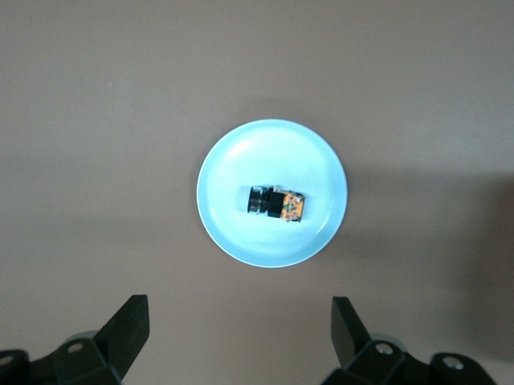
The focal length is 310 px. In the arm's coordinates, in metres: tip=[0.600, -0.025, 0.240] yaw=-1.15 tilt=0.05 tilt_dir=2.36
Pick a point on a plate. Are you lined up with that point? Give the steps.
Plate: at (240, 168)
Going straight down, the gripper lands at: (260, 224)
Offset right in the picture ≈ -0.023 m
Offset up in the picture ≈ 0.074 m
Picture right, in the arm's axes = (cos(yaw), sin(yaw)) = (cos(-1.15), sin(-1.15)) = (0.408, -0.913)
Picture up, in the arm's axes = (-sin(yaw), cos(yaw)) = (0.913, 0.408)
Move = offset right × picture right + offset up × picture up = -0.023 × (0.408, -0.913) + 0.074 × (0.913, 0.408) = (0.058, 0.051) m
New position = tip + move = (0.600, -0.025) + (0.058, 0.051) = (0.658, 0.026) m
Length of the move = √(0.058² + 0.051²) = 0.077 m
Lined up (within 0.02 m)? 0.077 ≥ 0.02, so no
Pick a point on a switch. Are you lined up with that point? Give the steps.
Switch: at (278, 204)
Going straight down, the gripper lands at: (260, 224)
Offset right in the picture ≈ 0.024 m
Offset up in the picture ≈ 0.030 m
Picture right, in the arm's axes = (cos(yaw), sin(yaw)) = (cos(-1.15), sin(-1.15)) = (0.408, -0.913)
Picture up, in the arm's axes = (-sin(yaw), cos(yaw)) = (0.913, 0.408)
Move = offset right × picture right + offset up × picture up = 0.024 × (0.408, -0.913) + 0.030 × (0.913, 0.408) = (0.037, -0.010) m
New position = tip + move = (0.600, -0.025) + (0.037, -0.010) = (0.637, -0.035) m
Length of the move = √(0.037² + (-0.010)²) = 0.038 m
Lined up (within 0.02 m)? 0.038 ≥ 0.02, so no
